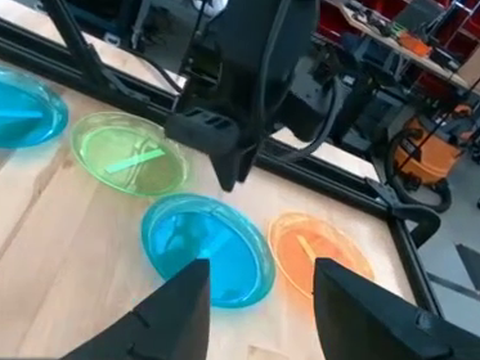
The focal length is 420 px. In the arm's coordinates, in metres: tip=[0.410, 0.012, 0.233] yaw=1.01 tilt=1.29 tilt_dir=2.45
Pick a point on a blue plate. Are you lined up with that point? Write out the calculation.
Blue plate: pixel (196, 228)
Spot straight below the gripper: below the image
Gap right in the image ≈ 0.060 m
Gap up in the image ≈ 0.282 m
Image right, in the arm's axes = (cos(yaw), sin(yaw)) = (cos(1.01), sin(1.01)) = (0.532, 0.847)
Image up, in the arm's axes = (-sin(yaw), cos(yaw)) = (-0.847, 0.532)
Move = gap right * image right + gap up * image up = 0.060 * (0.532, 0.847) + 0.282 * (-0.847, 0.532) = (-0.207, 0.201) m
Target = tip + move = (0.410, 0.012) + (-0.207, 0.201) = (0.203, 0.213) m
Distance to move = sqrt((-0.207)^2 + 0.201^2) = 0.289 m
Lined up (within 0.02 m)? 0.289 >= 0.02, so no
